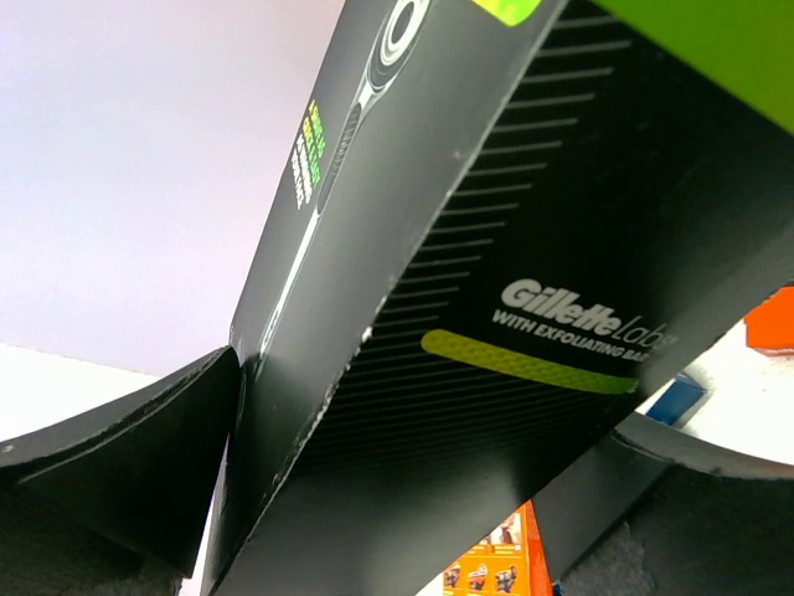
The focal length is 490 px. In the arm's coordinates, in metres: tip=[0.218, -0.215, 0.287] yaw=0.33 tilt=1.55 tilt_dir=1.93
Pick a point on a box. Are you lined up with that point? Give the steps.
Box: pixel (516, 229)
Going straight down, the gripper lands at: (378, 359)
Error right in the picture: about 0.088 m
Error up in the picture: about -0.039 m (measured parallel to the ground, though from here the point appears above the landing spot)
Picture right, in the arm's axes = (cos(yaw), sin(yaw)) = (cos(0.33), sin(0.33)) = (0.946, 0.324)
Picture up, in the arm's axes = (-sin(yaw), cos(yaw)) = (-0.324, 0.946)
Move = error right * picture right + error up * picture up = 0.088 * (0.946, 0.324) + (-0.039) * (-0.324, 0.946) = (0.096, -0.008) m
Target = tip + move = (0.218, -0.215) + (0.096, -0.008) = (0.314, -0.223) m
Distance to move = sqrt(0.096^2 + (-0.008)^2) = 0.096 m
Lined up (within 0.02 m)? 0.096 >= 0.02, so no
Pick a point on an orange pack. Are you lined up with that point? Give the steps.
Orange pack: pixel (771, 322)
Going straight down, the gripper lands at: (378, 359)
Error right in the picture: about 0.037 m
Error up in the picture: about 0.091 m
Picture right, in the arm's axes = (cos(yaw), sin(yaw)) = (cos(0.33), sin(0.33)) = (0.946, 0.324)
Picture up, in the arm's axes = (-sin(yaw), cos(yaw)) = (-0.324, 0.946)
Move = error right * picture right + error up * picture up = 0.037 * (0.946, 0.324) + 0.091 * (-0.324, 0.946) = (0.006, 0.098) m
Target = tip + move = (0.218, -0.215) + (0.006, 0.098) = (0.224, -0.117) m
Distance to move = sqrt(0.006^2 + 0.098^2) = 0.098 m
Lined up (within 0.02 m)? 0.098 >= 0.02, so no
